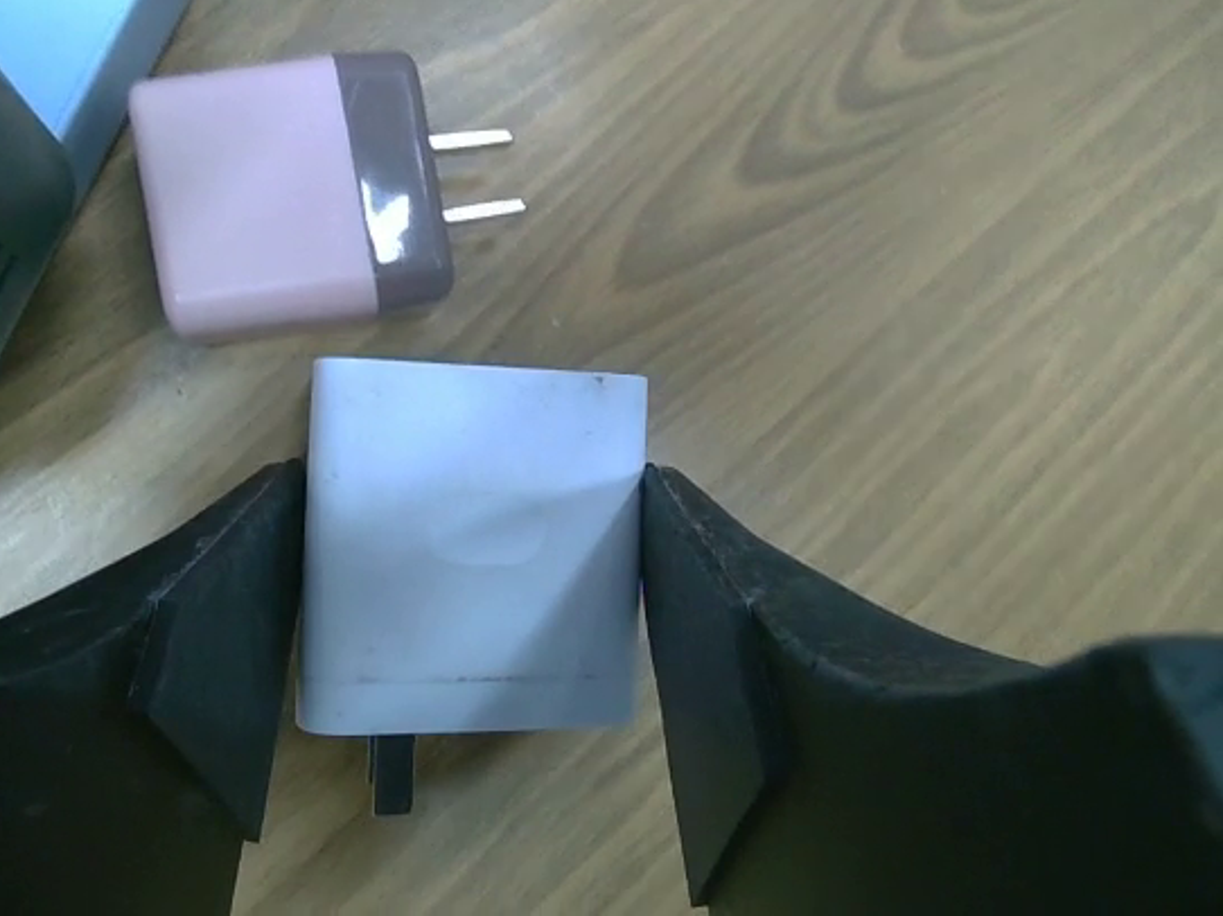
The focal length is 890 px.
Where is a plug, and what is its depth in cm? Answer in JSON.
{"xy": [289, 172], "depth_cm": 13.4}
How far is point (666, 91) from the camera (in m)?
0.18
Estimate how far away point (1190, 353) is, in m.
0.21
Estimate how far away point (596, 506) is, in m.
0.14
